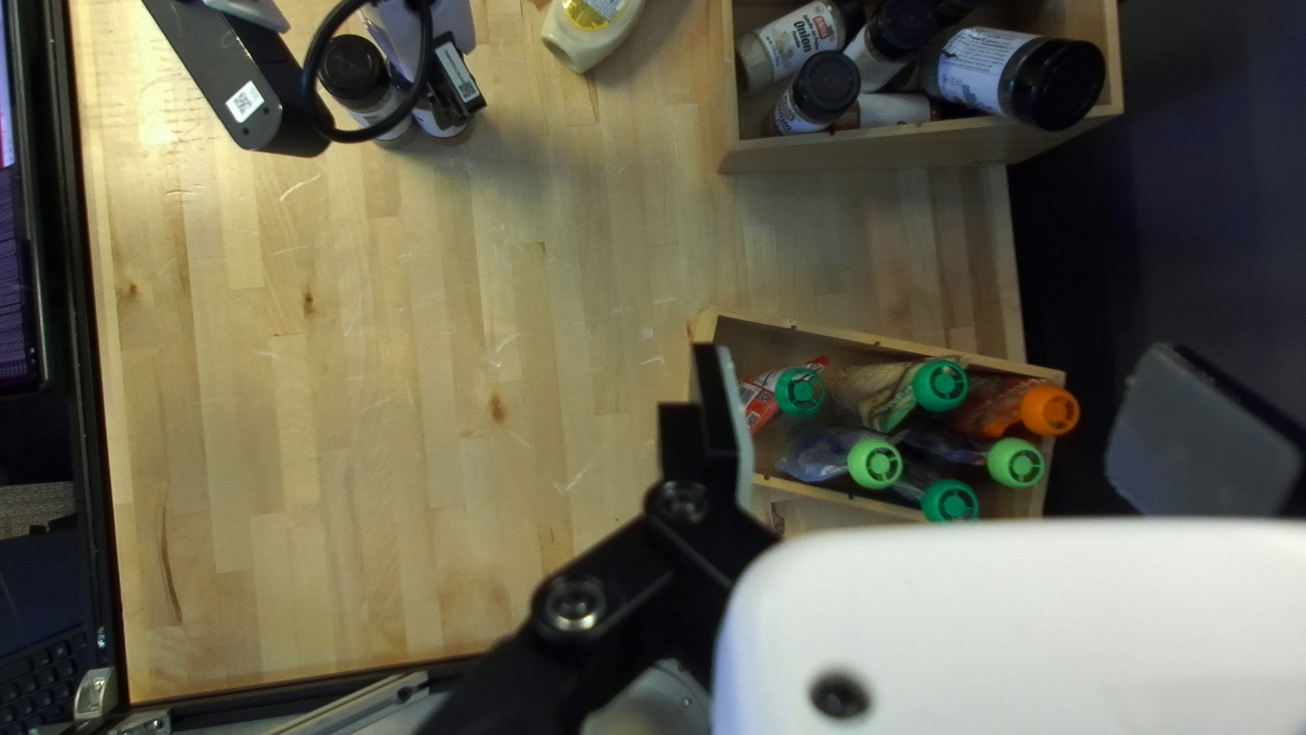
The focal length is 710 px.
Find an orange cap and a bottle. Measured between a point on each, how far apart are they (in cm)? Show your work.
Orange cap: at (1049, 407), depth ≈ 45.0 cm
Bottle: at (1027, 77), depth ≈ 45.3 cm
Difference across the image ≈ 20.9 cm
Depth difference = 45.3 - 45.0 = 0.3 cm
Distance = √(difference across the image² + depth difference²) = √(20.9² + 0.3²) = 20.9 cm
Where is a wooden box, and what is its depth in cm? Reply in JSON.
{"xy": [968, 141], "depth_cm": 55.6}
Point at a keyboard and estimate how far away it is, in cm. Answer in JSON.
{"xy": [43, 672], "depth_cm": 55.8}
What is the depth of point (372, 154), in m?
0.585
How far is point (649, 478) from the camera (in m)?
0.599
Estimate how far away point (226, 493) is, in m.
0.571
